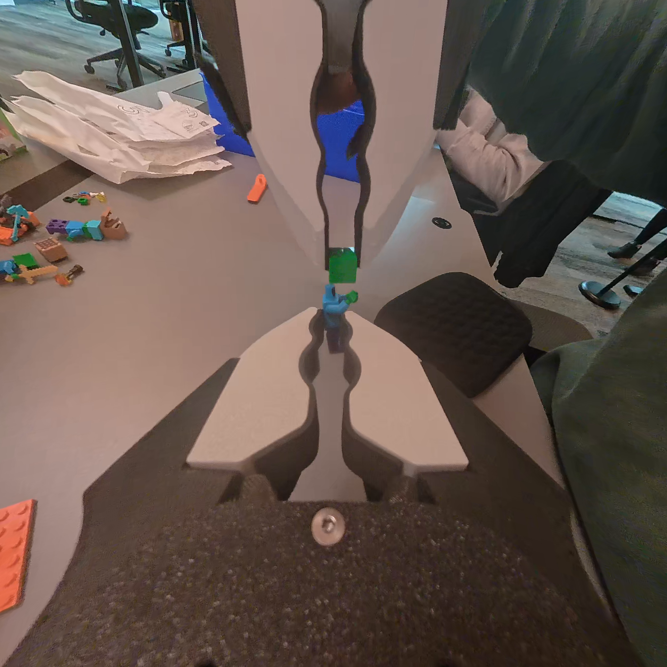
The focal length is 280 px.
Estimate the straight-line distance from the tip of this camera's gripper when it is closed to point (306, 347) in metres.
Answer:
0.047

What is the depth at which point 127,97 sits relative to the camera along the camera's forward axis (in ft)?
1.937

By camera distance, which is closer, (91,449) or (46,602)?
(46,602)

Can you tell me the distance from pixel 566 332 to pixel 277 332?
481 millimetres

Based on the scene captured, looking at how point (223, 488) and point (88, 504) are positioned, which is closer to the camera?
point (223, 488)

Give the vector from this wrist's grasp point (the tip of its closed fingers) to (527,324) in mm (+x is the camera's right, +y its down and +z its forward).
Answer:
(219, 0, 170)

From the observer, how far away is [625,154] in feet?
0.747

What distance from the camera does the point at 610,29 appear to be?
6.87 inches

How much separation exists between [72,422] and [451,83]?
279 mm

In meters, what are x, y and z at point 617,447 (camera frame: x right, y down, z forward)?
(0.205, 0.082, 0.202)

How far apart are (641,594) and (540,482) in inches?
8.40

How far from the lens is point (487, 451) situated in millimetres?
67

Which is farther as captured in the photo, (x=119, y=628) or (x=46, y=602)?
(x=46, y=602)

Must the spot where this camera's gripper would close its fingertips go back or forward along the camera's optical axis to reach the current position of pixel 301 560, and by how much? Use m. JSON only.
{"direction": "back", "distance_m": 0.099}

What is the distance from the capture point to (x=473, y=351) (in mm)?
273

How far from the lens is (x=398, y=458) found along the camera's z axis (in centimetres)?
6.4

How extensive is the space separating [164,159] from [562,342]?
2.080 feet

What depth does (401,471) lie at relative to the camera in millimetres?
63

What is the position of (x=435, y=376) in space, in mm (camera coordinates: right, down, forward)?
(32, 14, 89)

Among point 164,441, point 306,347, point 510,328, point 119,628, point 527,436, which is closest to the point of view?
point 119,628

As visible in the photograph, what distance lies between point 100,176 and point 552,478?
0.609 metres

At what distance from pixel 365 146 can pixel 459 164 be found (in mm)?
768

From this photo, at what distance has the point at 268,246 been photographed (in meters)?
0.350

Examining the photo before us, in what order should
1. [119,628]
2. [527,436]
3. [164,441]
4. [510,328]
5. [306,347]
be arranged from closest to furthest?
[119,628] < [164,441] < [306,347] < [527,436] < [510,328]

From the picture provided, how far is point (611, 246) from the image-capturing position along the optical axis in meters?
2.326

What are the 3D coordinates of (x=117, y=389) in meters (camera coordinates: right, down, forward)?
(-0.162, 0.042, 0.209)

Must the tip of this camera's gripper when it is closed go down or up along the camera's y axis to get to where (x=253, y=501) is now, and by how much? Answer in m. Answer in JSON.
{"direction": "down", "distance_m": 0.041}
